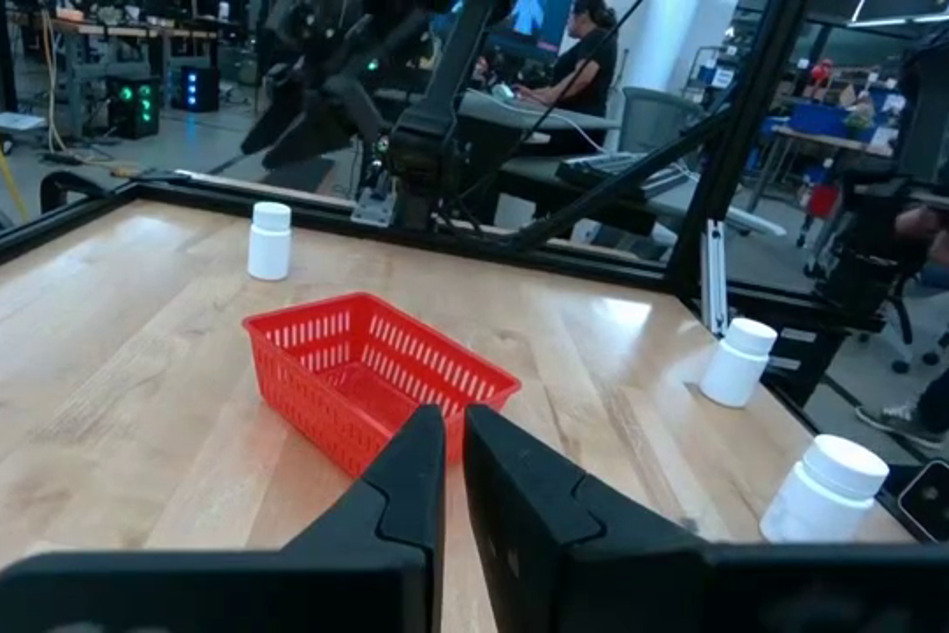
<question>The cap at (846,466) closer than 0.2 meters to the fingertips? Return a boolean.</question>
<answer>false</answer>
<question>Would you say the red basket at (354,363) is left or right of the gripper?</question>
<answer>left</answer>
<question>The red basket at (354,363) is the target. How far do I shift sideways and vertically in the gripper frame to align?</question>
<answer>0.045 meters left; 0.127 meters down</answer>
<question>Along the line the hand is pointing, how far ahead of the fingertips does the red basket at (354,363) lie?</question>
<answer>approx. 0.313 meters</answer>
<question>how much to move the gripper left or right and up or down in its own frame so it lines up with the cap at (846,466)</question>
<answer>0.234 meters right; 0.123 meters down</answer>
